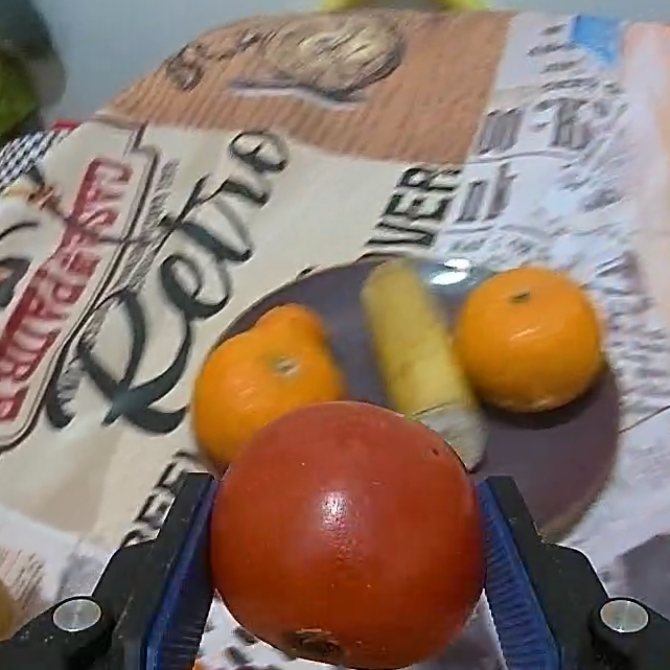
Please say whether the red tomato seen at (348, 551) is narrow enough for gripper fingers that open to 0.02 meters.
(A) Yes (B) No

(B) No

Is the red tomato seen at (348, 551) on the right-hand or left-hand side of the plate seen at (583, 468) in this picture?
(A) right (B) left

(B) left

Toward the red tomato seen at (348, 551): does the plate seen at (583, 468) go closer to the camera or farther from the camera?
(A) farther (B) closer

(B) closer

